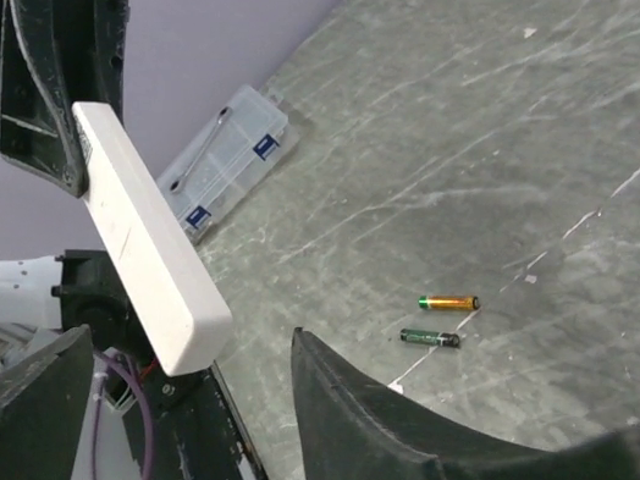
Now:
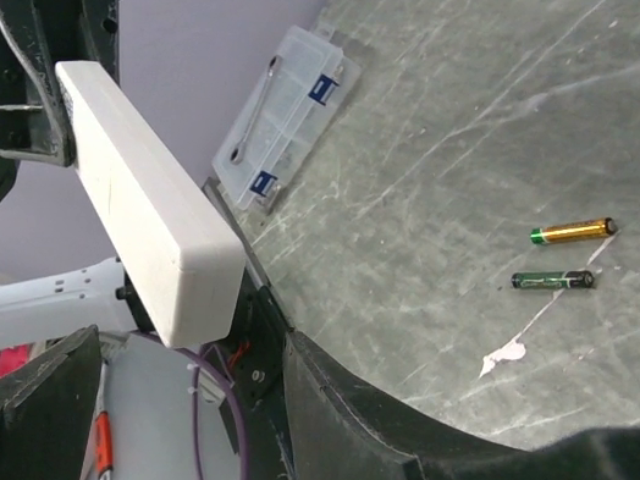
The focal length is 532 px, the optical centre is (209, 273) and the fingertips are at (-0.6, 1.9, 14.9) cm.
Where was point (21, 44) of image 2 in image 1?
[42, 76]
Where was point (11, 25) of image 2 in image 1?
[34, 56]
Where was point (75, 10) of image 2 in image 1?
[87, 41]
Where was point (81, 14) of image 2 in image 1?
[93, 48]
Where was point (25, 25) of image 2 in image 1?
[45, 56]
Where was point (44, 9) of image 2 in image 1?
[61, 38]
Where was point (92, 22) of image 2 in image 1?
[102, 59]
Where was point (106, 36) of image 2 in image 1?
[113, 72]
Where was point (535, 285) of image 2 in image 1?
[417, 340]
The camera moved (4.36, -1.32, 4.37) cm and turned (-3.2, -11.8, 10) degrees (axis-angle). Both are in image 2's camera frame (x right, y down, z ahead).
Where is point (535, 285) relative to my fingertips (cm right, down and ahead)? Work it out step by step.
Same point in image 1: (417, 340)
Lens distortion: small, but there's too little parallax to triangulate reliably
Depth ~ 32.3 cm
Right of the camera ~ 20.0 cm
Down from the camera ~ 0.7 cm
Offset = (right, down, depth) - fingertips = (20.0, 0.7, 32.3) - (-0.6, 1.9, 14.9) = (20.6, -1.2, 17.4) cm
Between the fingers? no
